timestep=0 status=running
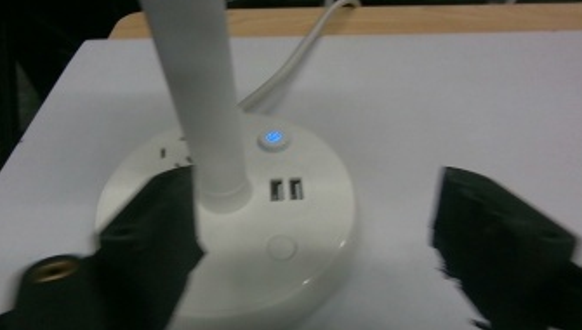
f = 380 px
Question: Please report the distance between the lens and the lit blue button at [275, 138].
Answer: Approximately 19.5 centimeters.

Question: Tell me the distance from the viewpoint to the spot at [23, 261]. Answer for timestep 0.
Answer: Approximately 18.3 centimeters.

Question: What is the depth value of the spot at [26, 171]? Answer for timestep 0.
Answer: Approximately 22.5 centimeters.

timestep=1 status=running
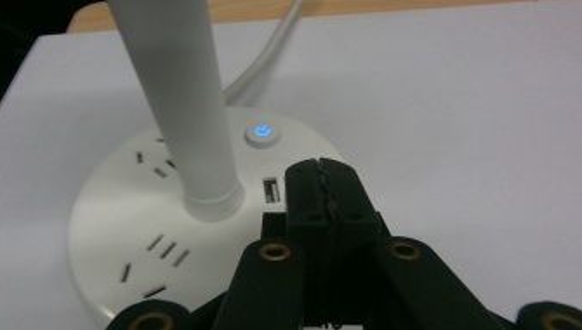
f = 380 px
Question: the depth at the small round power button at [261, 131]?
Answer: Approximately 17.8 centimeters.

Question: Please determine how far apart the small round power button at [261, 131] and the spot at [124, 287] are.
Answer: Approximately 8.8 centimeters.

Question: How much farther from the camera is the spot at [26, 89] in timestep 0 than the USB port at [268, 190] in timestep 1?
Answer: 109.0 centimeters.

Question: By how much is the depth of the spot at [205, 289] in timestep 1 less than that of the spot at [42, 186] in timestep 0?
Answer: 8.7 centimeters.

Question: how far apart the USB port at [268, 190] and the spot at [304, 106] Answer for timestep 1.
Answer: Approximately 9.4 centimeters.

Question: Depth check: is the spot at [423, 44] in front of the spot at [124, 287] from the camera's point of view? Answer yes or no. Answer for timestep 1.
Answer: No.

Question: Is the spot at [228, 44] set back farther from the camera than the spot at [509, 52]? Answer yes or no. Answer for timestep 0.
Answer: No.

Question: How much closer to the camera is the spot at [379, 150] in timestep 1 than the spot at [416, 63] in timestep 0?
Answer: 8.6 centimeters.

